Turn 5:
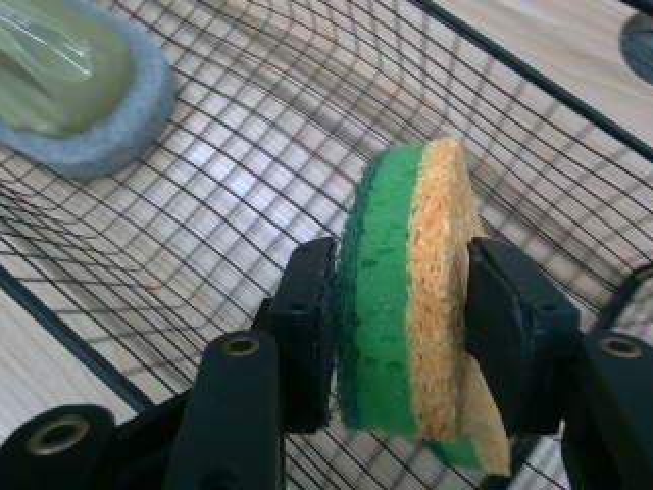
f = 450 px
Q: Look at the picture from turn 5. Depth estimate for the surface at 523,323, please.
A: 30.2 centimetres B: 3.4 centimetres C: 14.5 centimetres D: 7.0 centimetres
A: D
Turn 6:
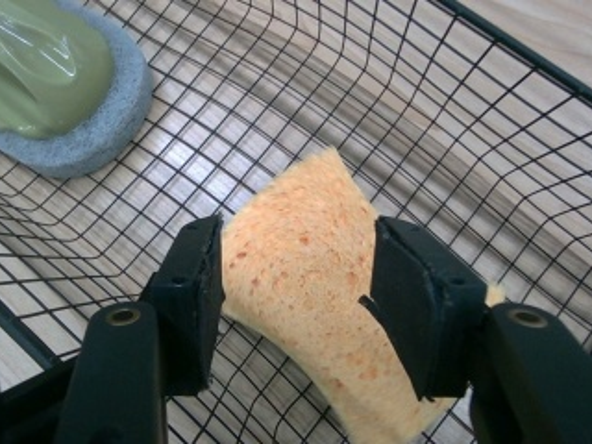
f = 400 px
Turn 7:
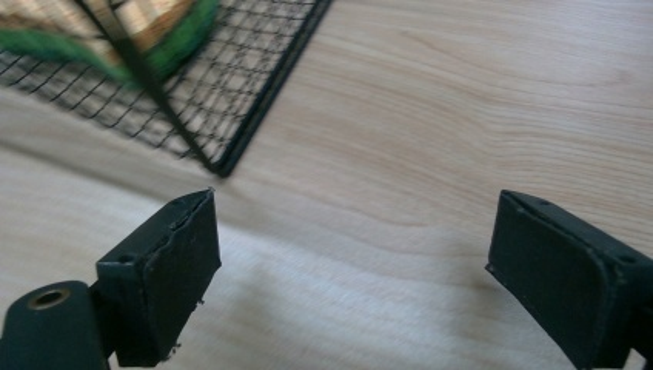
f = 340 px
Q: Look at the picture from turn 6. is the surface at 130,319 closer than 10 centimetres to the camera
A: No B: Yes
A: B
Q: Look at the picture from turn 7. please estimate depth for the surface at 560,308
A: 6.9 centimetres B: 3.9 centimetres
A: A
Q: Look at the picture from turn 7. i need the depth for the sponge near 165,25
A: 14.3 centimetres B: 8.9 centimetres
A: A
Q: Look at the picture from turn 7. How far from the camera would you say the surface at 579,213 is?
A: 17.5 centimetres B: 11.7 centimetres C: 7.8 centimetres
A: B
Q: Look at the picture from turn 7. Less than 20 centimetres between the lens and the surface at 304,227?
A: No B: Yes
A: B
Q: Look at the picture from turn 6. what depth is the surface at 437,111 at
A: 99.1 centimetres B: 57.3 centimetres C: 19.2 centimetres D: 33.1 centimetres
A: C
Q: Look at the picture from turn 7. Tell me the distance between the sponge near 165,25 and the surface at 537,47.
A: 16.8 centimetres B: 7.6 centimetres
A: A
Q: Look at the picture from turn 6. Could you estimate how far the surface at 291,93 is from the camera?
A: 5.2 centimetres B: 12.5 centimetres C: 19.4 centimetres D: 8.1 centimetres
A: C
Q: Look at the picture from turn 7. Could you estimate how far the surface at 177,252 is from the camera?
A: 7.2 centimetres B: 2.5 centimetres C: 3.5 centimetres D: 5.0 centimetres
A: A
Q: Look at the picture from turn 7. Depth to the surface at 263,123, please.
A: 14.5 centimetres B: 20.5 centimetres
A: A
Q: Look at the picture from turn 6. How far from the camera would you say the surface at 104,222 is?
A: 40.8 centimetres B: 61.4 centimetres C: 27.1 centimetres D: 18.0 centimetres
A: D
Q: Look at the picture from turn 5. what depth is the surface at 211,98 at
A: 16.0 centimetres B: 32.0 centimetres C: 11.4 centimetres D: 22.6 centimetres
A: D
